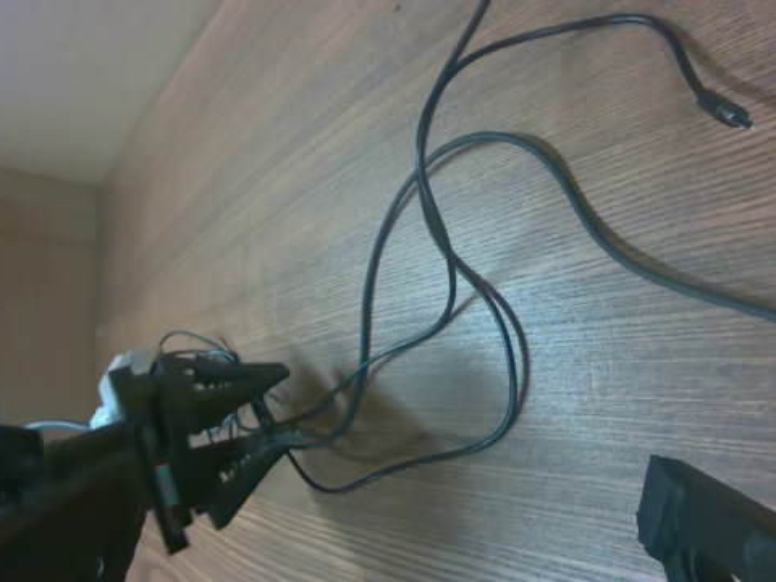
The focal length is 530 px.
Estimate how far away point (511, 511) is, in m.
0.243
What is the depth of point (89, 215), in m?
0.946
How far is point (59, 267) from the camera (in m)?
0.906
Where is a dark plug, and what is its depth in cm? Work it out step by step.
Pixel: (726, 112)
Endpoints: (699, 98), (752, 124)
Apparent span = √((752 − 699)² + (124 − 98)²) = 59 px
True span ≈ 2.1 cm
Distance = focal length × true span ÷ apparent span = 530 × 2.1 ÷ 59 = 18.9 cm
